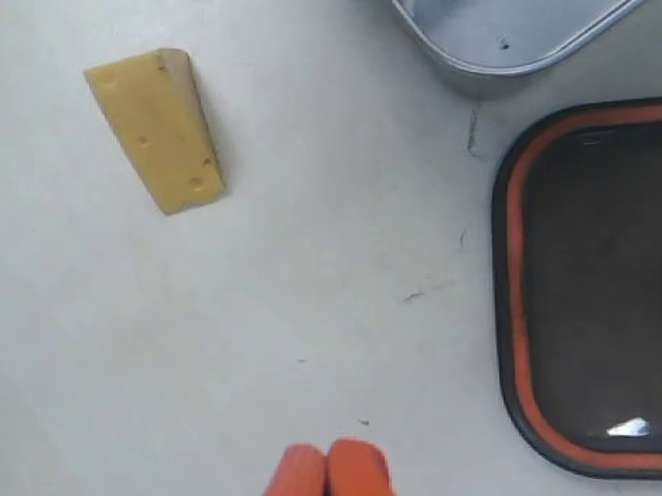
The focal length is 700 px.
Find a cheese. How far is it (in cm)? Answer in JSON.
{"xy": [159, 127], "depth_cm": 30.1}
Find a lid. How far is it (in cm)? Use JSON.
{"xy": [618, 283], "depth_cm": 29.4}
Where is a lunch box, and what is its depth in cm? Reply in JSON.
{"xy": [505, 34], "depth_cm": 30.6}
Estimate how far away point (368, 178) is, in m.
0.313
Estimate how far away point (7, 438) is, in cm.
33.3
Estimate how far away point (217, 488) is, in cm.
31.6
